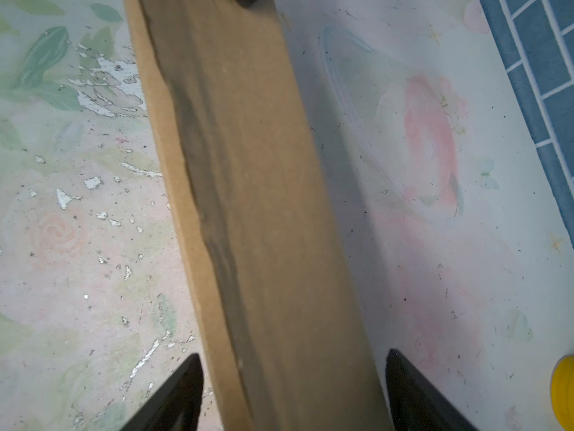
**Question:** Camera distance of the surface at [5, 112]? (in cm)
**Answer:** 20.7cm

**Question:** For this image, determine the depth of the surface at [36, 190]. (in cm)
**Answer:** 20.3cm

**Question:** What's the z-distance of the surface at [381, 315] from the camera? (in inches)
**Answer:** 10.3in

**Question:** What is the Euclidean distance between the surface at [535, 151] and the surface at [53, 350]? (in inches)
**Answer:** 24.4in

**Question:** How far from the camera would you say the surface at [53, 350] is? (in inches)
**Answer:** 7.4in

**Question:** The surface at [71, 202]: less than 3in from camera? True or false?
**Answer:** False

